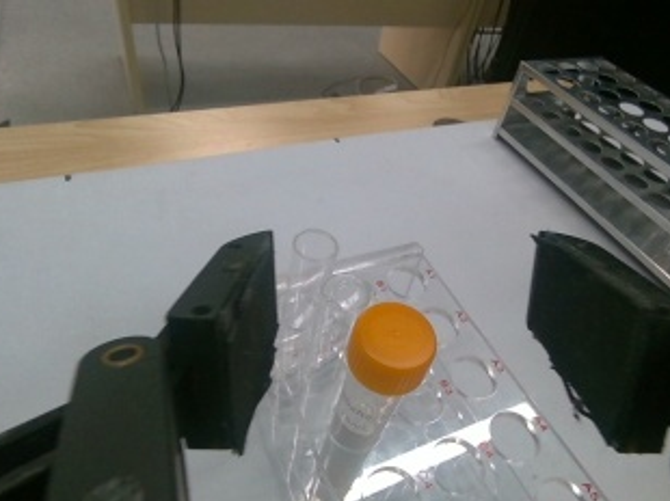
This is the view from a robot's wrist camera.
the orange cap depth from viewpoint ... 0.11m
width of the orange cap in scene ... 0.02m
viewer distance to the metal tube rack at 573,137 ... 0.37m
